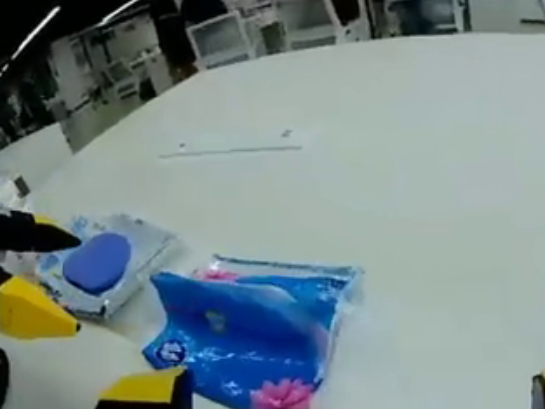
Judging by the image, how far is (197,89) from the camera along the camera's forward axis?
967 mm

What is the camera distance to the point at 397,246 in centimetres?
24.5

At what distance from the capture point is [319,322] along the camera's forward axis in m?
0.19

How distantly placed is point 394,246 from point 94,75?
19.529 feet

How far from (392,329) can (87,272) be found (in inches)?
11.85

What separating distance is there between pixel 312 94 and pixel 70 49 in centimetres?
573.2

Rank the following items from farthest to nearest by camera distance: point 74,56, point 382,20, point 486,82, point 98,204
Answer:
point 74,56, point 382,20, point 98,204, point 486,82

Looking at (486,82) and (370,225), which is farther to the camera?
(486,82)

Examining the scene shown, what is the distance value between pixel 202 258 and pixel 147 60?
4504mm

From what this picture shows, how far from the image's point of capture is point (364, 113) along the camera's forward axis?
1.516 ft

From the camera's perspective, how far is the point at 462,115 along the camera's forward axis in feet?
1.24

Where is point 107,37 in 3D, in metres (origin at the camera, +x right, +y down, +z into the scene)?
(-2.685, -2.513, 4.877)

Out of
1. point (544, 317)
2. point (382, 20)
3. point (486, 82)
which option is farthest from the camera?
point (382, 20)

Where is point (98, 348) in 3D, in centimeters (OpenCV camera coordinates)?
(-14.8, 11.3, 26.1)

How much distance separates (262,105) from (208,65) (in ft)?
8.11

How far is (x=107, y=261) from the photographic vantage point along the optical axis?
344 millimetres

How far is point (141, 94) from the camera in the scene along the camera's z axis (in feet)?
14.91

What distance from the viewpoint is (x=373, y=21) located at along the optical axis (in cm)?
270.0

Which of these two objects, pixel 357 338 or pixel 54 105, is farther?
pixel 54 105

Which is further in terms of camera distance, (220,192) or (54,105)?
(54,105)

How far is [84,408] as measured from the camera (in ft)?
0.70

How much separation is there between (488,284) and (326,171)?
0.21 m

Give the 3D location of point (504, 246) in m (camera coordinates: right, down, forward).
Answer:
(0.151, 0.028, 0.207)
